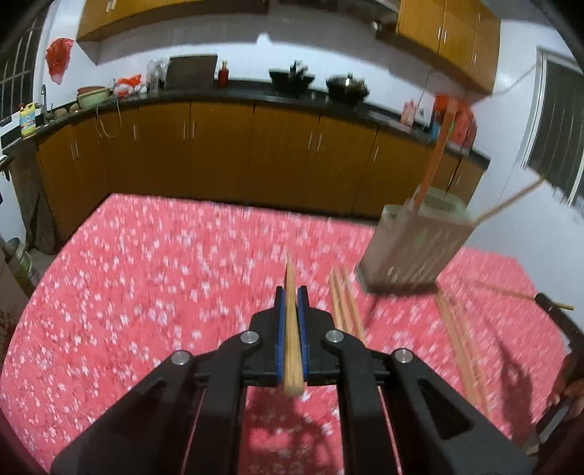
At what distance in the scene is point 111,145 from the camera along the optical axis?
1.06 metres

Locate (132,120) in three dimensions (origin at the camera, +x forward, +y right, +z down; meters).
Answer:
(0.999, -0.997, -0.737)

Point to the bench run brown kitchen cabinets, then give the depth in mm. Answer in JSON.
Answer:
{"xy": [219, 153], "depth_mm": 1238}

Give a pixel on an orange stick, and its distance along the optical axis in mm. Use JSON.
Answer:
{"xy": [436, 157], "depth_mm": 144}

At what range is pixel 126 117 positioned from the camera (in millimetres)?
970

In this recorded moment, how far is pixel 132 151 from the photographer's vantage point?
44.24 inches

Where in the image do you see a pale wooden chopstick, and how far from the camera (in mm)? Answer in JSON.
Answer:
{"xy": [292, 343], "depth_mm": 80}

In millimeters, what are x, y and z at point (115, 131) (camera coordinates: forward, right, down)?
(1010, -1154, -704)

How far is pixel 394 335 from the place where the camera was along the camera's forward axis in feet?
0.79

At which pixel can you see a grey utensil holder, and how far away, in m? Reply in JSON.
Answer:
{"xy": [412, 244], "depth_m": 0.233}

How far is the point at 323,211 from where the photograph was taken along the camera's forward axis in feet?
5.12

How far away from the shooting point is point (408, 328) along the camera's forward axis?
0.822 ft

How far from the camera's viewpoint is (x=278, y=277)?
0.29 meters

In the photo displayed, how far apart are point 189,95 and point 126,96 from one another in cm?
71.2

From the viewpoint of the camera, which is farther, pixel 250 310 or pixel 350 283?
pixel 350 283

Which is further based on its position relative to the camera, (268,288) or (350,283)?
(350,283)

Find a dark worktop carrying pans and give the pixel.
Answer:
[378, 114]

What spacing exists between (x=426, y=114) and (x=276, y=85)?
1.42 meters

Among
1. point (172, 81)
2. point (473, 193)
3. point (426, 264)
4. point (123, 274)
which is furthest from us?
point (473, 193)

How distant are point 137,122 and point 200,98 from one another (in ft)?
1.51

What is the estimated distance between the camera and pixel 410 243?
23.2 cm

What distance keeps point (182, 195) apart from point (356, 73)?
5.342 feet
